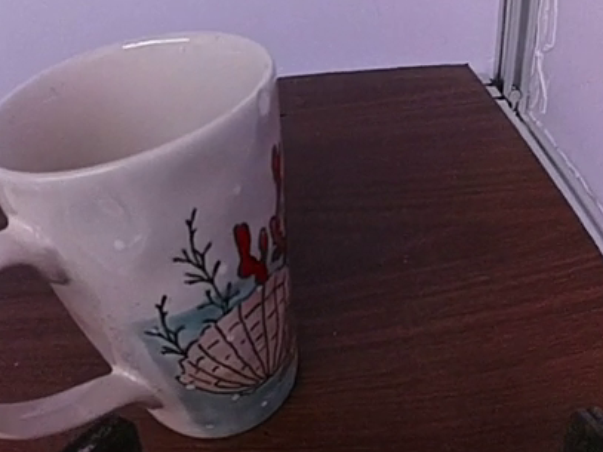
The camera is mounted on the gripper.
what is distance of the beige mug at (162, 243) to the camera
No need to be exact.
Approximately 12 cm.
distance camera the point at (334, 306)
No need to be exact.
25 cm, roughly.
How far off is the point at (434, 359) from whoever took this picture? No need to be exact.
Around 21 cm.
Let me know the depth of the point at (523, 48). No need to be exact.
The camera is 42 cm from the point at (523, 48).
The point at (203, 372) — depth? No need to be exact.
Roughly 16 cm.
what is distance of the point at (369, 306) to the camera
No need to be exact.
The depth is 24 cm.
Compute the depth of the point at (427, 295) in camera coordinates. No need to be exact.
About 24 cm.
